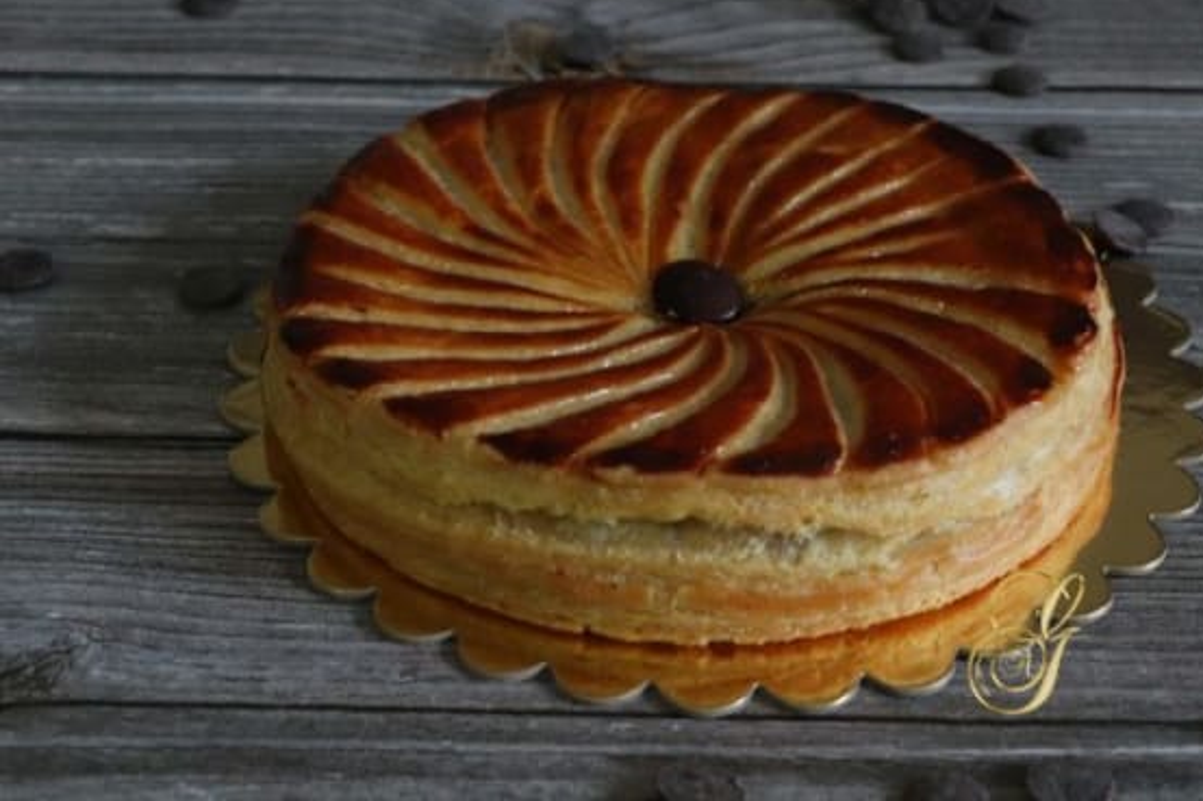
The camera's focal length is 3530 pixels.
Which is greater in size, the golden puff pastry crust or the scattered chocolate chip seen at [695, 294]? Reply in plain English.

The golden puff pastry crust is the larger one.

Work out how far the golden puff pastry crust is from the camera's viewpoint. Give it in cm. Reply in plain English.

Depth: 81.9 cm.

